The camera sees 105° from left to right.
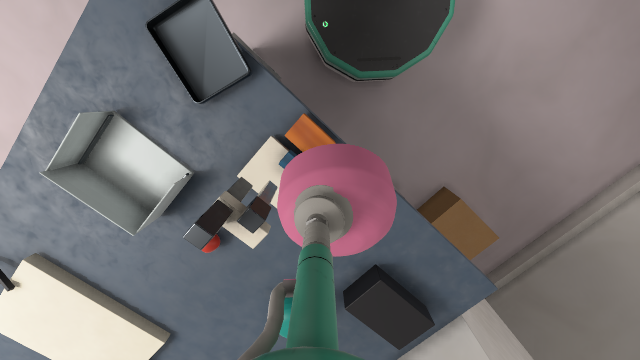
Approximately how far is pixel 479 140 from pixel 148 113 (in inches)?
55.70

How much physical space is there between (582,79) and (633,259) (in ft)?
2.83

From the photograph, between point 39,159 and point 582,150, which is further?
point 582,150

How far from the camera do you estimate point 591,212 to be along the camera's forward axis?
133.8 centimetres

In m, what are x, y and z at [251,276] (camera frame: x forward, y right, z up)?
(0.649, -0.179, -0.252)

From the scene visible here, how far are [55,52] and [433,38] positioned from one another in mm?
1694

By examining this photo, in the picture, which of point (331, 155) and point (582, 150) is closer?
point (331, 155)

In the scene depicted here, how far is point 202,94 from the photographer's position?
504 millimetres

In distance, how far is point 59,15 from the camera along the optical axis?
1126mm

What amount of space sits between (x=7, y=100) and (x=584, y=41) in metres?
2.79

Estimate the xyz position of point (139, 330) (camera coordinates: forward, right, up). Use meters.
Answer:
(0.672, -0.488, -0.407)

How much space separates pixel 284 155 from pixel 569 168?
1625 mm

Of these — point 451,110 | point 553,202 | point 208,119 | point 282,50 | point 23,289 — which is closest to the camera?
point 208,119

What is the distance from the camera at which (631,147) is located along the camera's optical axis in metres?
1.29

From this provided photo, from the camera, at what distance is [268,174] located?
0.54 m

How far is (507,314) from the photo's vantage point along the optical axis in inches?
53.71

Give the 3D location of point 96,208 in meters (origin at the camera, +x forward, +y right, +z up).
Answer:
(0.495, -0.446, -0.057)

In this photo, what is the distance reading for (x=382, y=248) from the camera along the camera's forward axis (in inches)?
24.34

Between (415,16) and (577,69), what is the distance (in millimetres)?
921

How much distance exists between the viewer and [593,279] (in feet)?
3.90

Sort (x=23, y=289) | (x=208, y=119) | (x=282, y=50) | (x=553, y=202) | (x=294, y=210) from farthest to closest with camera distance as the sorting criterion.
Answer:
(x=553, y=202), (x=282, y=50), (x=23, y=289), (x=208, y=119), (x=294, y=210)

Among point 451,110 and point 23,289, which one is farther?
point 451,110

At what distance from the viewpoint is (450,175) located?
1.35m
